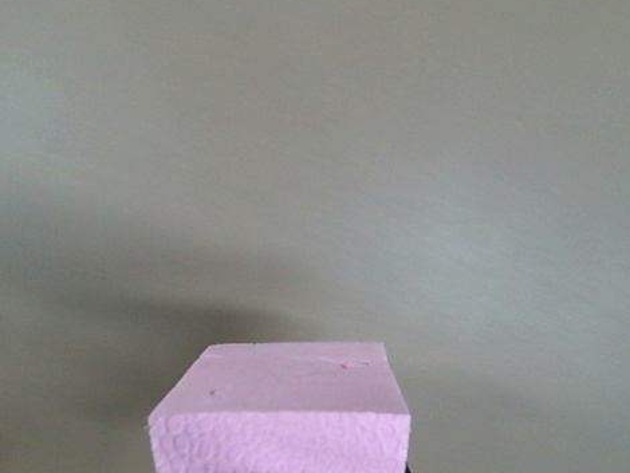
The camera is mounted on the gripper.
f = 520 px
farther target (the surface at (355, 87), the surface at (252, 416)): the surface at (355, 87)
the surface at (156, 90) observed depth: 28.9 cm
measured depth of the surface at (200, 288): 28.5 cm
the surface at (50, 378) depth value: 28.0 cm
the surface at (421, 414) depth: 28.5 cm
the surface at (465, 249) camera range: 29.0 cm
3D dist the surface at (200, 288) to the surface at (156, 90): 11.1 cm
